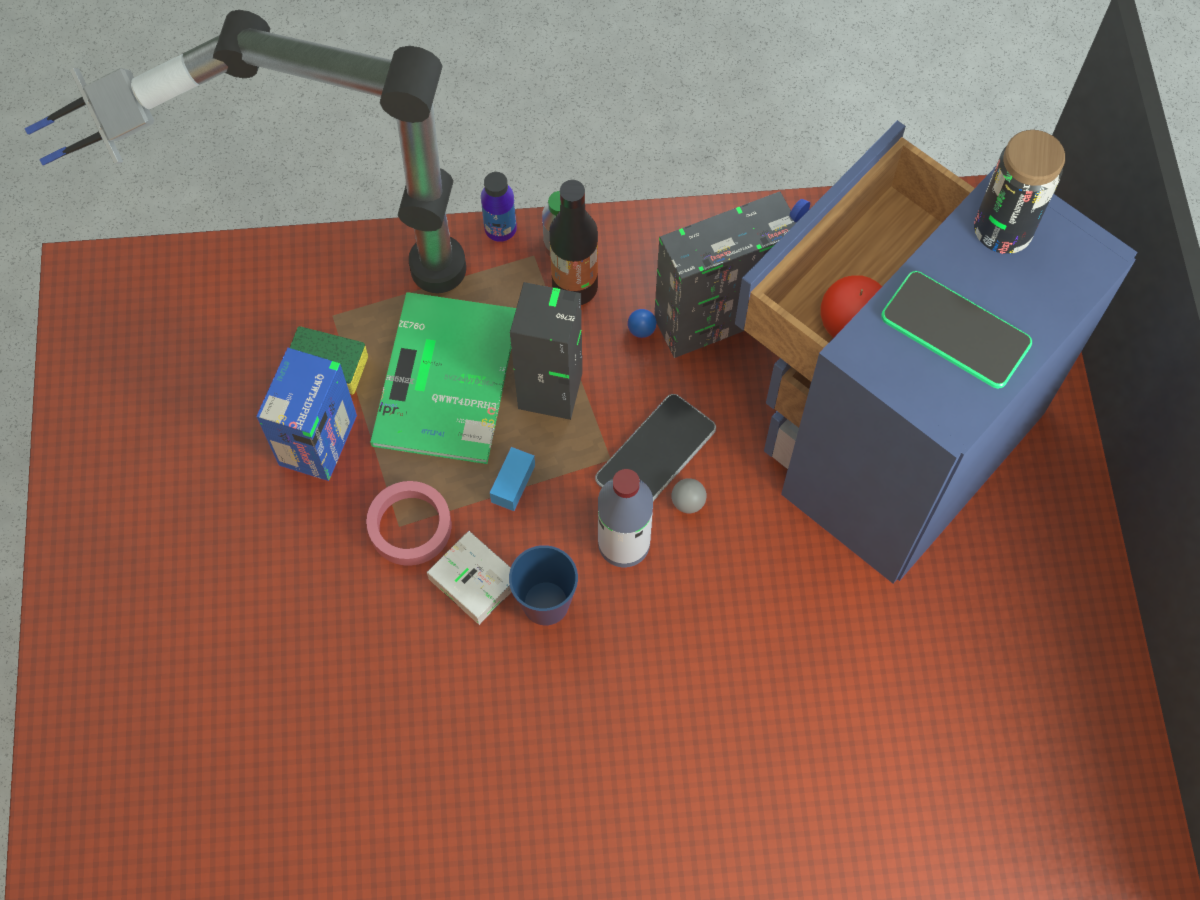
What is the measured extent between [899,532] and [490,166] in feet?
5.540

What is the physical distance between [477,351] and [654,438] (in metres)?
0.254

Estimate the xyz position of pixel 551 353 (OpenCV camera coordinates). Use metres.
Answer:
(-0.057, -0.112, 1.927)

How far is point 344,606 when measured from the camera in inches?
78.42

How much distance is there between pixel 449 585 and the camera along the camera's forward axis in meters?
1.972

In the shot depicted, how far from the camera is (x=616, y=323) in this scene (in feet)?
7.035

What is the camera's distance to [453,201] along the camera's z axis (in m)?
3.293

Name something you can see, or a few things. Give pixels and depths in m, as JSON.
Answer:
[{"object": "cup", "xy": [543, 583], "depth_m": 1.999}]

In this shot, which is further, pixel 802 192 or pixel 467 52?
pixel 467 52

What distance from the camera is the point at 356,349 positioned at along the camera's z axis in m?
2.087

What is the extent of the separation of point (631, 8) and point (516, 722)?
6.542 feet

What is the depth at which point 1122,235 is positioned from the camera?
194.9cm

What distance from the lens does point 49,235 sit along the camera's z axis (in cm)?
326.3

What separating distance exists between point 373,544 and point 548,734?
31.6 centimetres

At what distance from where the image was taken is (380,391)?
2.105 m

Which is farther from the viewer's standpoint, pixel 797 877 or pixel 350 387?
pixel 350 387

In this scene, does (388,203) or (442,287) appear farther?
(388,203)

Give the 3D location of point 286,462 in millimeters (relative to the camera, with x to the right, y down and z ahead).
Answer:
(-388, 15, 2044)
